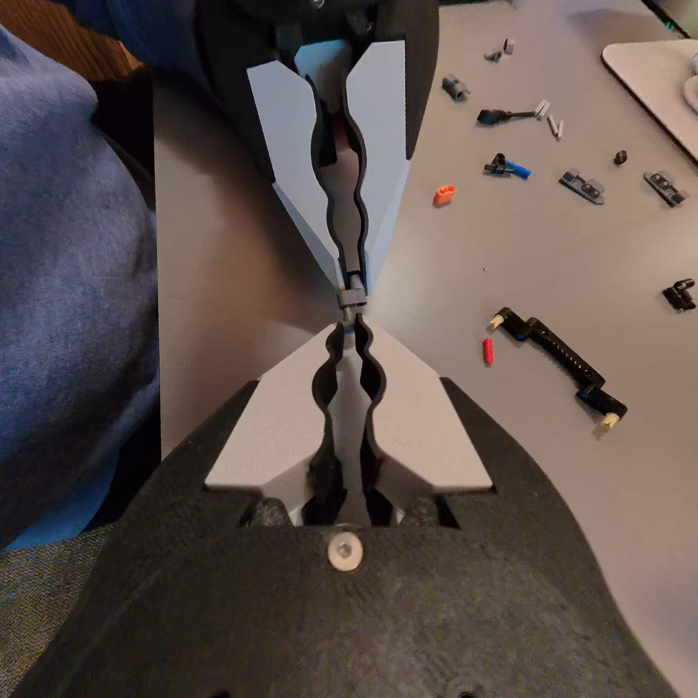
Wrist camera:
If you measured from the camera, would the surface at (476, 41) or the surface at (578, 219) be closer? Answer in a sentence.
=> The surface at (578, 219) sits closer.
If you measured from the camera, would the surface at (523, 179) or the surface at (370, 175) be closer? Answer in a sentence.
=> The surface at (370, 175) sits closer.
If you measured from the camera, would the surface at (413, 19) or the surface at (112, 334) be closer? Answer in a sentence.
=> The surface at (413, 19) sits closer.
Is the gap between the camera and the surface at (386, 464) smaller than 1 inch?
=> No
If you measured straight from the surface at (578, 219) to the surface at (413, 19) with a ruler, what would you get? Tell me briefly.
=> approx 7.6 inches
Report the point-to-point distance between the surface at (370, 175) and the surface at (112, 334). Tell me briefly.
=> Somewhere around 5.7 inches.
